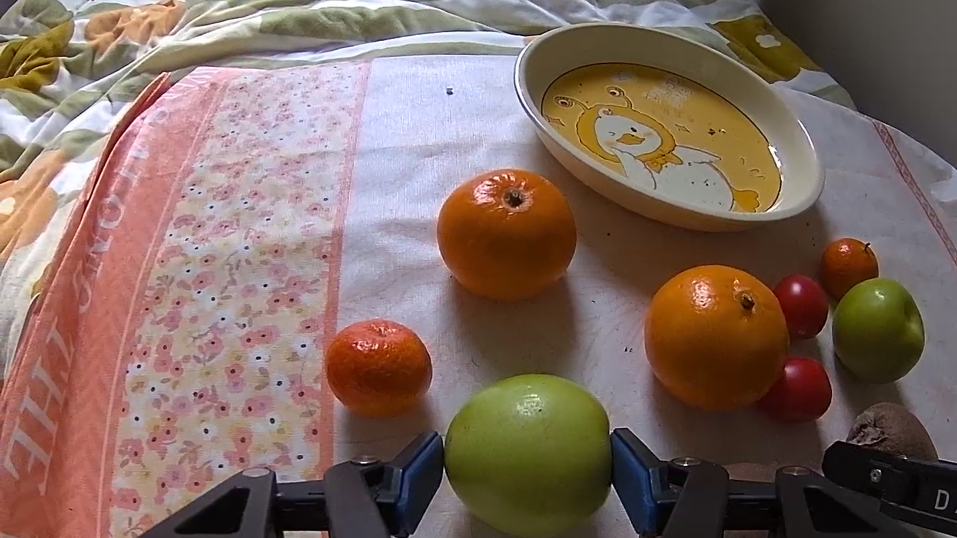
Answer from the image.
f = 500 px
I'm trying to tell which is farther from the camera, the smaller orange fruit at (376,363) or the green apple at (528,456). The smaller orange fruit
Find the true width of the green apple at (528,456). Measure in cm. 4.8 centimeters
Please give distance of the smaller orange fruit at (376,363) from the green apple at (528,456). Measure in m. 0.066 meters
